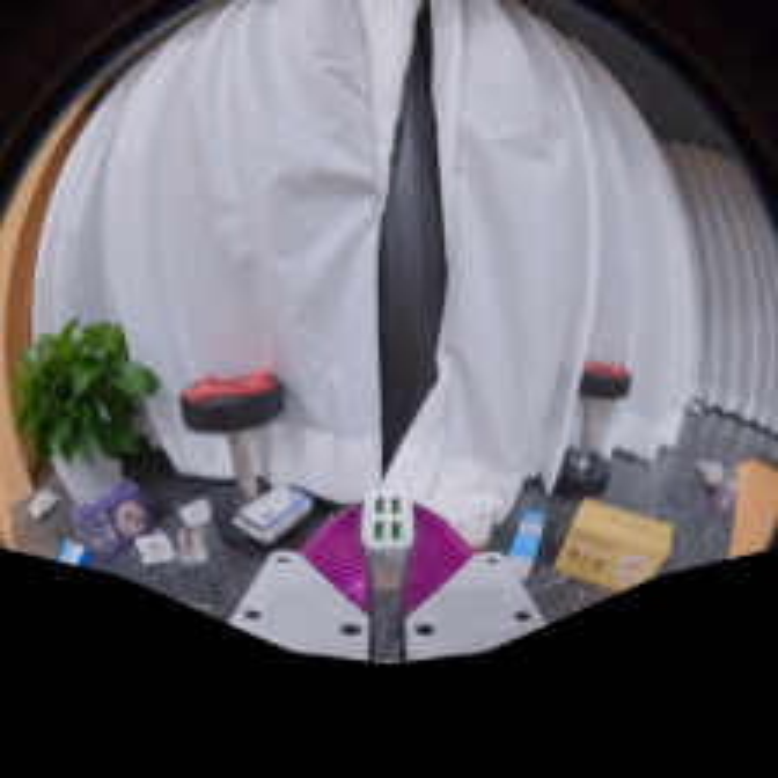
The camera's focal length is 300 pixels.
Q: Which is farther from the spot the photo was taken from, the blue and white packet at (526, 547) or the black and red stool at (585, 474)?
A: The more distant is the black and red stool.
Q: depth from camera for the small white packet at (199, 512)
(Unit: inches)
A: About 18.8 inches.
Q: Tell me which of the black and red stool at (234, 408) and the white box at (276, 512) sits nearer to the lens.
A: the black and red stool
